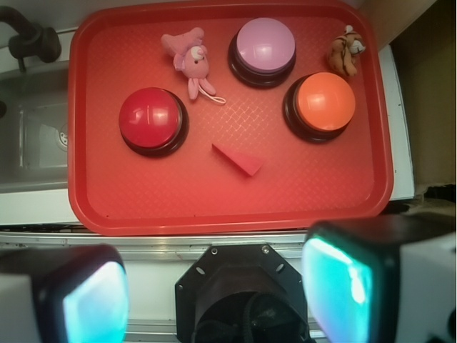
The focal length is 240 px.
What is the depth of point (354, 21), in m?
0.304
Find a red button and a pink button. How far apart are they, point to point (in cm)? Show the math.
Red button: at (151, 118), depth ≈ 27.1 cm
Pink button: at (265, 46), depth ≈ 27.6 cm
Gap across the image ≈ 16.1 cm
Depth gap = 27.6 − 27.1 = 0.5 cm
Total distance = √(gap across the image² + depth gap²) = √(16.1² + 0.5²) = 16.1 cm
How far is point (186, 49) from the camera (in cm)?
28.5
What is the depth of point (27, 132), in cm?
31.1
